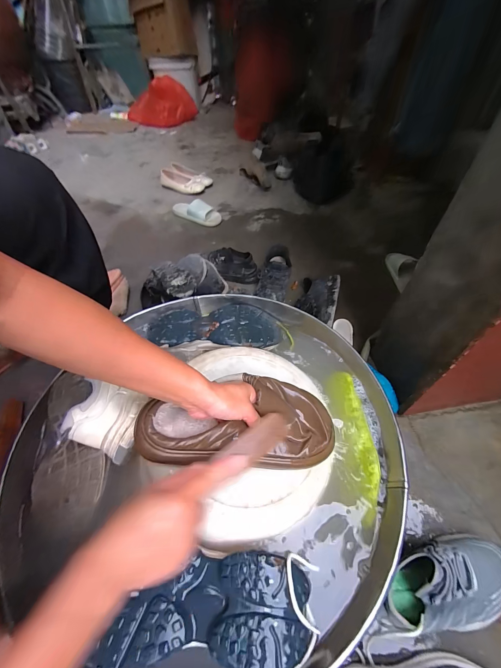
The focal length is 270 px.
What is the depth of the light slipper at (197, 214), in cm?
114.2
